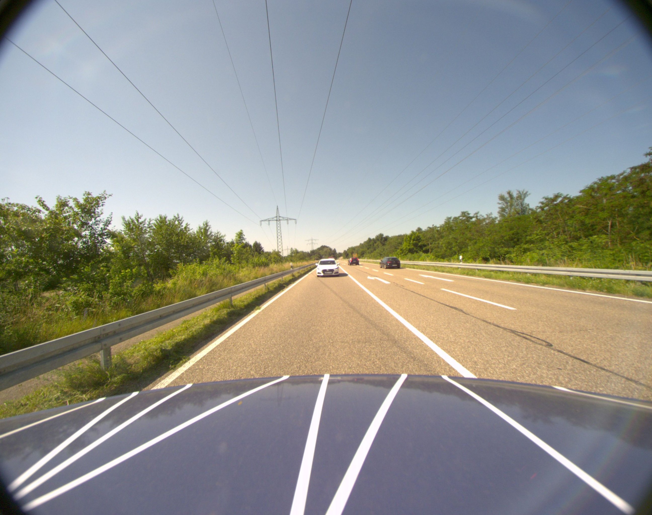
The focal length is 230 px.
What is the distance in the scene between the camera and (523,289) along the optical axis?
9.59 metres

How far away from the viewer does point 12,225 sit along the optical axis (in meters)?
8.03

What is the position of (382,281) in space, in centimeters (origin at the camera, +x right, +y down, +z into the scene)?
(352, 135, 1472)

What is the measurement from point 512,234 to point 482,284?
15039 mm

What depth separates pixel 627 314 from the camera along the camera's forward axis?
5.59 metres

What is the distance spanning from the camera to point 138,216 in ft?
79.8

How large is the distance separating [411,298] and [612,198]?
18367mm

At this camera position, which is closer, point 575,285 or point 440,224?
point 575,285

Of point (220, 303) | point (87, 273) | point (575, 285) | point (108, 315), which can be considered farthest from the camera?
point (575, 285)

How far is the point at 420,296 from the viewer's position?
30.0 ft

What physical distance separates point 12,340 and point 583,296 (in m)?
15.2

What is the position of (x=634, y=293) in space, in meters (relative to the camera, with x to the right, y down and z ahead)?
(9.31, 1.02, 6.94)

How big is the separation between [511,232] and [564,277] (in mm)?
15404

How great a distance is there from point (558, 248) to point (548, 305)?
45.9ft

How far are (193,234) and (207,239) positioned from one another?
3639mm

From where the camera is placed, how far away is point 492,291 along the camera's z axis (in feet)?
30.9

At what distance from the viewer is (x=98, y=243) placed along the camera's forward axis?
31.6 ft

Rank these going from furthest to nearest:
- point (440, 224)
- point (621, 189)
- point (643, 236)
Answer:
point (440, 224) > point (621, 189) > point (643, 236)

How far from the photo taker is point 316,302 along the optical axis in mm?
8606

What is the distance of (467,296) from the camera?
28.2 feet

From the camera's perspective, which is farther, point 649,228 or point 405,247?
point 405,247

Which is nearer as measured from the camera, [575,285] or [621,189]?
[575,285]

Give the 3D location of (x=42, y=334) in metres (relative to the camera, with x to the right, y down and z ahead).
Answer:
(-6.27, 1.64, 5.04)
